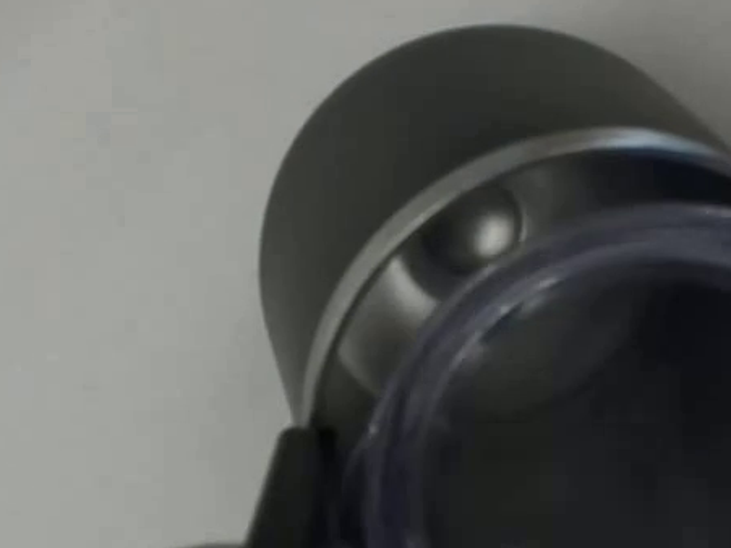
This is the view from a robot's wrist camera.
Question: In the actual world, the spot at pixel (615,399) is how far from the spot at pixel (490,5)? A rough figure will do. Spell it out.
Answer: Eleven centimetres.

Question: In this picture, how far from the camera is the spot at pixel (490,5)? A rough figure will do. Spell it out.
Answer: Twenty-five centimetres.

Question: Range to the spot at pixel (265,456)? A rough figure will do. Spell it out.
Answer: Twenty-eight centimetres.

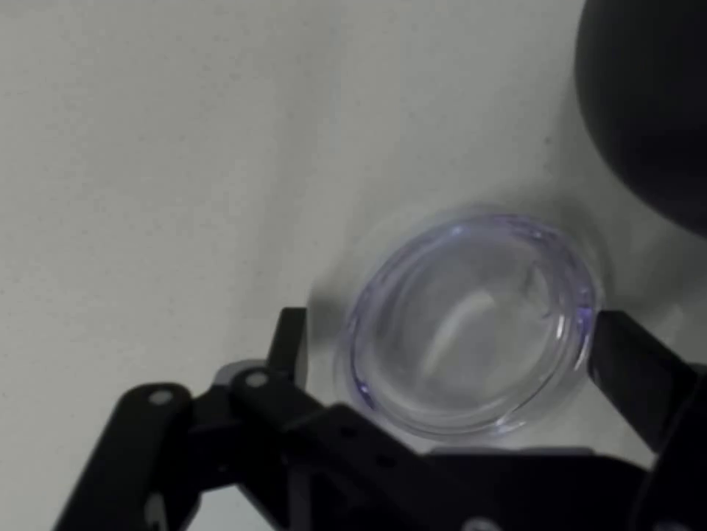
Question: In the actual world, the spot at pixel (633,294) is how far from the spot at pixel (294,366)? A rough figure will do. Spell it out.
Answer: Eleven centimetres.

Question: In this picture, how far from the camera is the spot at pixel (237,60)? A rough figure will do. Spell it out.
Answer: Fourteen centimetres.

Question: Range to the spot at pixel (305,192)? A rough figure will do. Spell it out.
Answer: Fifteen centimetres.

